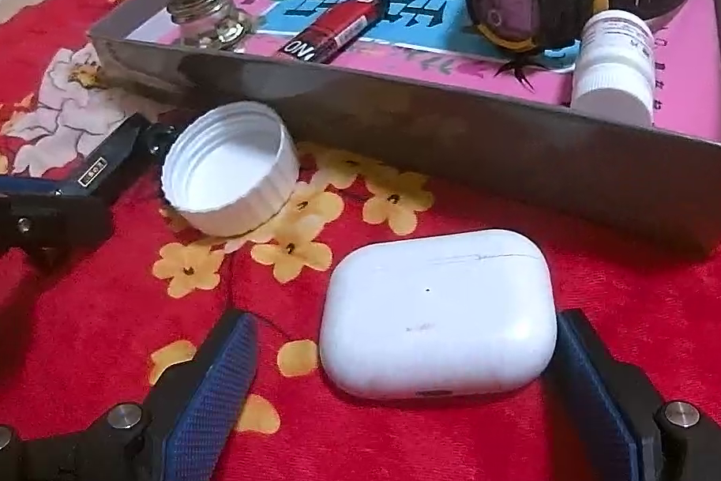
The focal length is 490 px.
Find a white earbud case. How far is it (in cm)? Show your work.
Pixel: (425, 317)
Opposite edges: (321, 328), (554, 305)
Apparent span = √((554 - 321)² + (328 - 305)²) = 234 px
Actual span ≈ 5.5 cm
Depth = focal length · actual span / apparent span = 490 · 5.5 / 234 = 11.5 cm
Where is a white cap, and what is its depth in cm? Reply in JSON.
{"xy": [232, 167], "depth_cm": 17.0}
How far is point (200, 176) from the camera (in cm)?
16.9
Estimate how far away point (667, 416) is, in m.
0.070
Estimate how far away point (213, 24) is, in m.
0.217
